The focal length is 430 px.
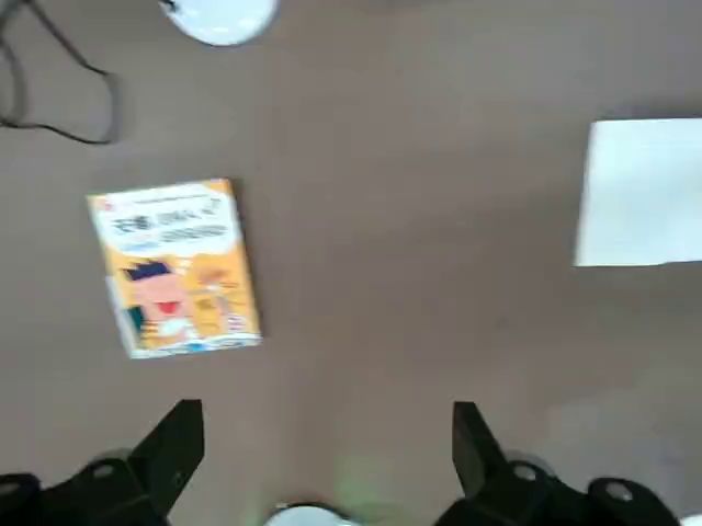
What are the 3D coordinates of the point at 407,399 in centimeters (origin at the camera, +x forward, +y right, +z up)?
(68.8, 8.8, -21.1)

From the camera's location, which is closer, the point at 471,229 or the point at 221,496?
the point at 471,229

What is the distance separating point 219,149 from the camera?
1.840 feet

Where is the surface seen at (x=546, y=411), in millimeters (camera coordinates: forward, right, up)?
(718, 329, -242)

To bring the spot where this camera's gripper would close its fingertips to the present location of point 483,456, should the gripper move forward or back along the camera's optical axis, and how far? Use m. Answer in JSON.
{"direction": "back", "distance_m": 0.047}

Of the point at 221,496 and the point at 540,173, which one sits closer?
the point at 540,173

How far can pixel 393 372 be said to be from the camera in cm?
67.2

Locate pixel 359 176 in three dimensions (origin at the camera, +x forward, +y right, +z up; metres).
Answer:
(0.586, 0.009, 0.127)

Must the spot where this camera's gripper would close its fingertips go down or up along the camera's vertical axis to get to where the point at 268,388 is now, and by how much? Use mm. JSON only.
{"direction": "down", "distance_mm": 135}

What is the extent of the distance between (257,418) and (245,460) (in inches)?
3.32

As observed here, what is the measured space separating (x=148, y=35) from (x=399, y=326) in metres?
0.51

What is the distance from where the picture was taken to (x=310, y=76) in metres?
0.55

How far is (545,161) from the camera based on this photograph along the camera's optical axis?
23.69 inches

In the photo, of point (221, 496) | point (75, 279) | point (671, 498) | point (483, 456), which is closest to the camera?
point (483, 456)

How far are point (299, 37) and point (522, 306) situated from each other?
498mm

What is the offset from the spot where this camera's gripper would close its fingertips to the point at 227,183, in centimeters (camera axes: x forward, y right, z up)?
(39.5, -15.4, 16.2)

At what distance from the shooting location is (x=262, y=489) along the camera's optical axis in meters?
0.71

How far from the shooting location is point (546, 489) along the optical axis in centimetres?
9.3

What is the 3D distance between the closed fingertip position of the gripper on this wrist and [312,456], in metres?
0.61

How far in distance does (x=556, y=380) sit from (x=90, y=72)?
2.663 feet

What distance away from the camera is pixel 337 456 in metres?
0.71

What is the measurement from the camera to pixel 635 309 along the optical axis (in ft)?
2.23

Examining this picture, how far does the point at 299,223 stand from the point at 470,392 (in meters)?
0.39

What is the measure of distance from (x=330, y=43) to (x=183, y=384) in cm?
52.9

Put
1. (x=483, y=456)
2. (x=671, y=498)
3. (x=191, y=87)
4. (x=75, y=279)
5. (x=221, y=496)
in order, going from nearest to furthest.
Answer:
(x=483, y=456), (x=191, y=87), (x=75, y=279), (x=221, y=496), (x=671, y=498)

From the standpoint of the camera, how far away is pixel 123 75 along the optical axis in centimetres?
52.7

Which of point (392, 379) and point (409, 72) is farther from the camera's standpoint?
point (392, 379)
